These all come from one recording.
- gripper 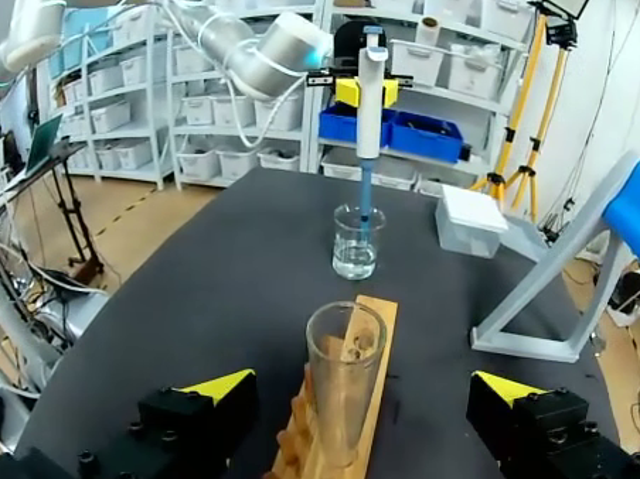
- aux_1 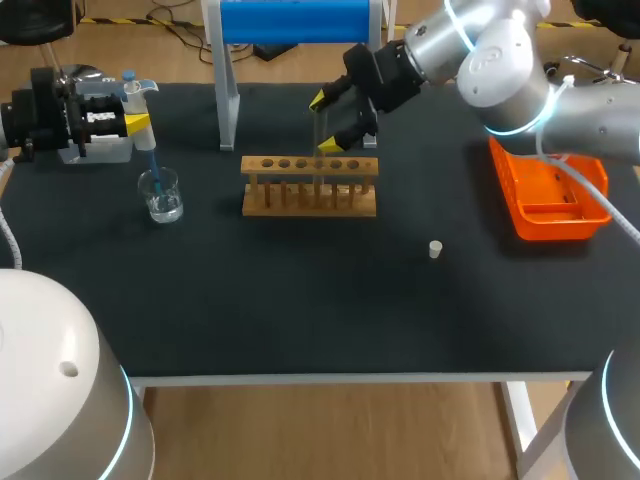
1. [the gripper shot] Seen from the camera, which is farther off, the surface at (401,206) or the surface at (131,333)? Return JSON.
{"estimate": "surface at (401,206)"}
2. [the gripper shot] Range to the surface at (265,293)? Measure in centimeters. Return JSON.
{"estimate_cm": 36.9}
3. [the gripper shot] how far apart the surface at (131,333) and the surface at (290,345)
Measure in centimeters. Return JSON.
{"estimate_cm": 20.3}
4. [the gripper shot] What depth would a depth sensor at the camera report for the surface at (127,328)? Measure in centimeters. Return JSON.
{"estimate_cm": 30.6}
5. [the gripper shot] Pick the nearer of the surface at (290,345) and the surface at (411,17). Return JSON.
{"estimate": "surface at (290,345)"}
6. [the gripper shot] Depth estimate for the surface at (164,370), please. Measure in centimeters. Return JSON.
{"estimate_cm": 26.5}
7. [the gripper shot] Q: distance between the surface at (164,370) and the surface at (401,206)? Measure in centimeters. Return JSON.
{"estimate_cm": 49.6}
